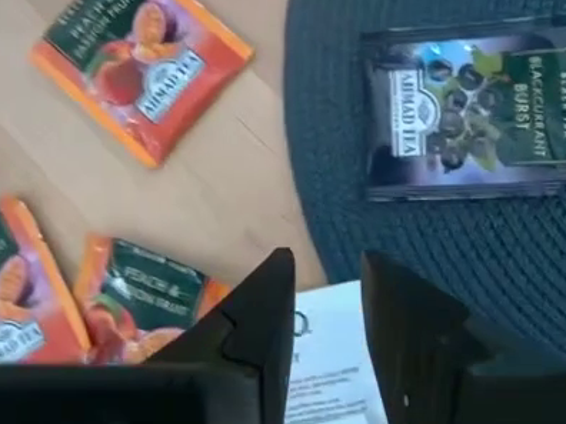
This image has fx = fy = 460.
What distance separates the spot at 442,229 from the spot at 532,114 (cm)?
~5.3 cm.
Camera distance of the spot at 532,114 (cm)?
~16.9 cm.
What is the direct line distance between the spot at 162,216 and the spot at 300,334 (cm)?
~7.4 cm.
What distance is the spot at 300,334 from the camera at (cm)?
~18.1 cm.
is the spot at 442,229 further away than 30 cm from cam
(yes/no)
No.
